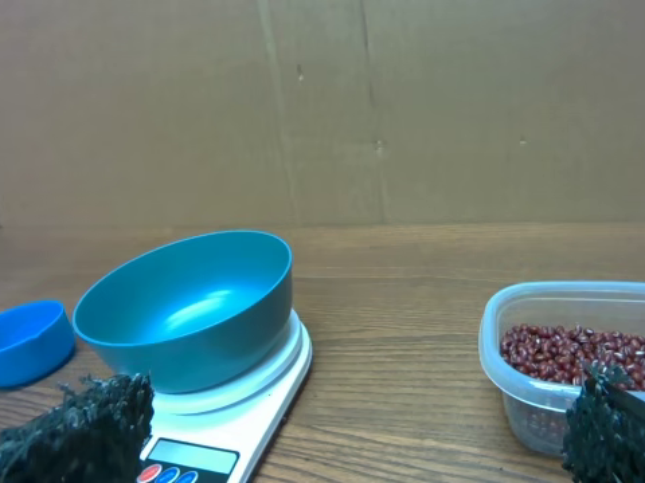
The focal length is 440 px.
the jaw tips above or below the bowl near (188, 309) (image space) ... below
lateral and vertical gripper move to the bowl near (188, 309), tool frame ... left by 16.9 cm, then down by 15.9 cm
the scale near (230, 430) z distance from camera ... 30.3 cm
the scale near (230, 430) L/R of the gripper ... left
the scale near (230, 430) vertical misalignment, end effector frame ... down by 17.6 cm
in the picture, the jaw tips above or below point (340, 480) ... above
